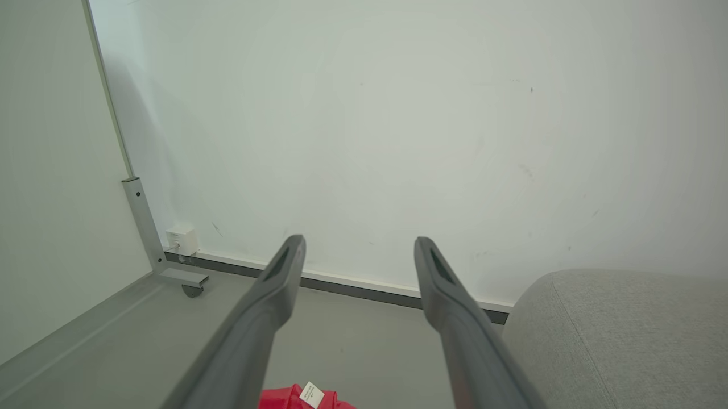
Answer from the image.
the point at 236,146 range from camera (cm)	78.8
the point at 563,115 to the point at 520,320 straight line (cm)	41.1
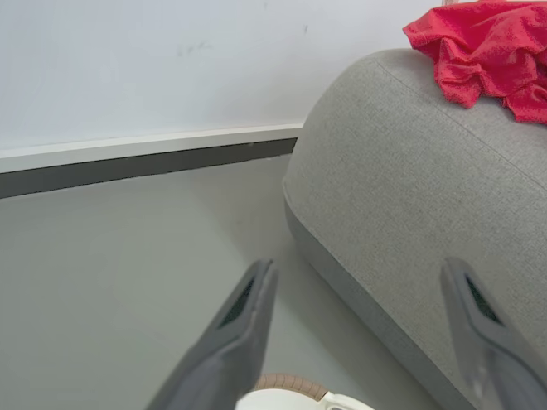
the light grey sofa at 523,230 range from camera (cm)	33.5
the point at 39,102 to the point at 495,359 straight line (cm)	58.7
